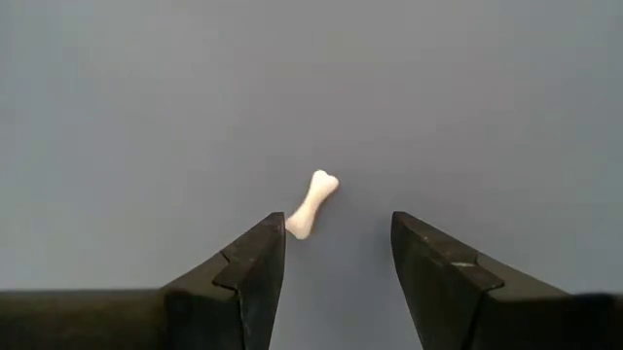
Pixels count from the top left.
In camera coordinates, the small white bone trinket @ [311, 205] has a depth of 117 mm.
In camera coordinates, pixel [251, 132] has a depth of 125 mm.
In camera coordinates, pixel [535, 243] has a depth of 109 mm.
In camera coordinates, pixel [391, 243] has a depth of 113 mm.
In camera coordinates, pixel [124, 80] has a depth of 135 mm.
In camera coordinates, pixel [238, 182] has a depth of 124 mm.
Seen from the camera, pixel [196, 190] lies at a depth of 126 mm.
